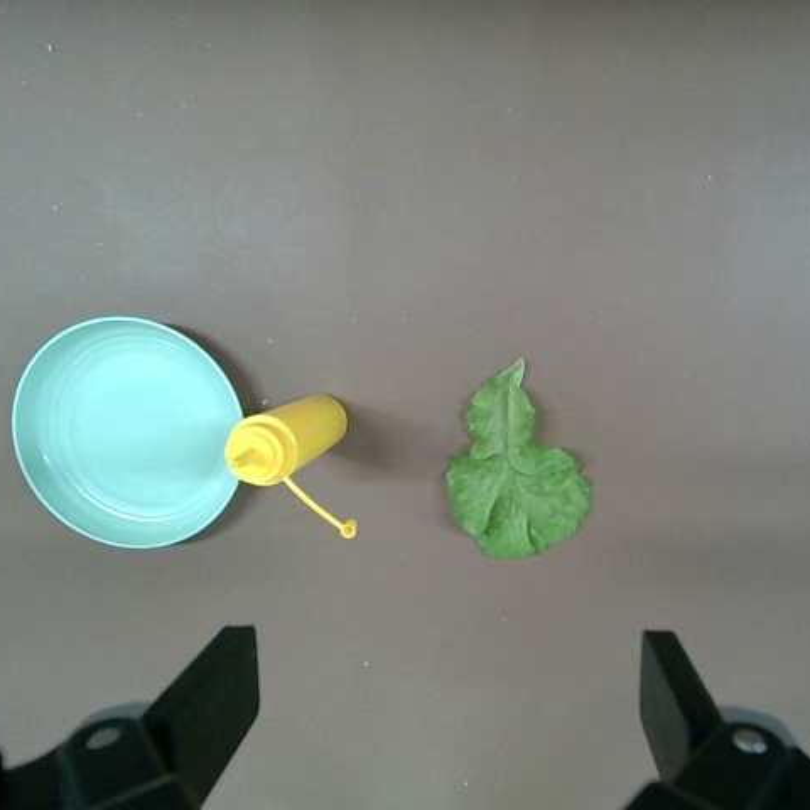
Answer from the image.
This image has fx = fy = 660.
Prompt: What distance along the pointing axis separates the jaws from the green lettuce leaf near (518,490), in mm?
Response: Something like 392 mm.

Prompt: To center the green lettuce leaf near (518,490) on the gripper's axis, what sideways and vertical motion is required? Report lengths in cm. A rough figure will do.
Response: Shift 3 cm to the right and 6 cm down.

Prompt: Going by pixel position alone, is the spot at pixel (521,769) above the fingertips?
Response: No.

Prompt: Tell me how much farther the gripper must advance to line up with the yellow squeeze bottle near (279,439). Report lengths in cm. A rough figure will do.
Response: Still 26 cm.

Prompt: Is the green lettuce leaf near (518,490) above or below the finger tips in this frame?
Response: In the frame, the green lettuce leaf near (518,490) is above the finger tips.

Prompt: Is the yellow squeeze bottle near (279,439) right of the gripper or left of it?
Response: My answer: left.

